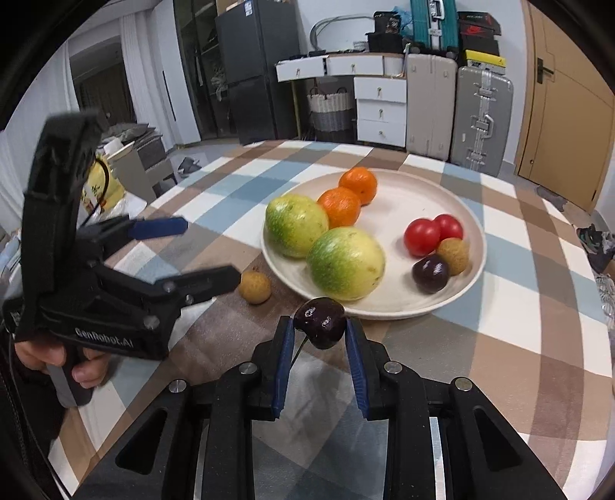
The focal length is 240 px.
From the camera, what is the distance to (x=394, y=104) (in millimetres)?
1157

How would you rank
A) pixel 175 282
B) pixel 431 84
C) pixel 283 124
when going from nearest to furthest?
pixel 175 282 < pixel 431 84 < pixel 283 124

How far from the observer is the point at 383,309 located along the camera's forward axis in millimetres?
153

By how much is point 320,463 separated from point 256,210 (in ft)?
0.845

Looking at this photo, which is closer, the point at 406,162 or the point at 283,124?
the point at 406,162

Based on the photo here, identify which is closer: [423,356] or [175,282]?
[175,282]

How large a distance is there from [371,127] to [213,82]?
171.8 cm

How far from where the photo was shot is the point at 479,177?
294 mm

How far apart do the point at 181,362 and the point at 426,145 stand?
158.6 centimetres

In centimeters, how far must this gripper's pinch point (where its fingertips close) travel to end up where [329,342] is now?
1.6

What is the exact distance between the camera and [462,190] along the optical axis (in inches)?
10.53

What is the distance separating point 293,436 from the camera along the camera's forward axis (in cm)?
10.7

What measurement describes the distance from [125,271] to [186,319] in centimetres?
14.8

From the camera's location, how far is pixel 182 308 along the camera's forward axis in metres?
0.104

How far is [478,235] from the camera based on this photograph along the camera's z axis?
168 mm

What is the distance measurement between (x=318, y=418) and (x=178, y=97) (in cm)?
330.1

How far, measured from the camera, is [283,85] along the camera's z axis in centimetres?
145.3

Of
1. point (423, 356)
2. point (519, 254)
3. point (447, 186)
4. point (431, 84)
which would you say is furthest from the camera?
point (431, 84)

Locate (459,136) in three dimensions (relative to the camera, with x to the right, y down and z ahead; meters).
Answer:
(0.834, -0.772, 1.059)

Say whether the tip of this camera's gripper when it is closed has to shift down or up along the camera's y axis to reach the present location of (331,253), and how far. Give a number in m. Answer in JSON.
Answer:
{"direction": "up", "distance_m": 0.044}

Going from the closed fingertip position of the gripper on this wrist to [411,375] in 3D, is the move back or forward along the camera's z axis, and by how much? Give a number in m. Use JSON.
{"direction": "back", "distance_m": 0.058}

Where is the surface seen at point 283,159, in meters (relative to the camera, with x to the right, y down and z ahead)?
(-0.061, -0.186, 0.380)

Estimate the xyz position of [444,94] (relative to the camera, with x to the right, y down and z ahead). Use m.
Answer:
(0.717, -0.987, 0.936)

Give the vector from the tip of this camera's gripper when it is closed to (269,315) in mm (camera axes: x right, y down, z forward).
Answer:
(-37, -1, 38)

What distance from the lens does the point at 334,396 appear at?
0.403 feet

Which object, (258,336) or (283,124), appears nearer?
(258,336)

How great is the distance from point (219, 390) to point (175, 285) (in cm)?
6.1
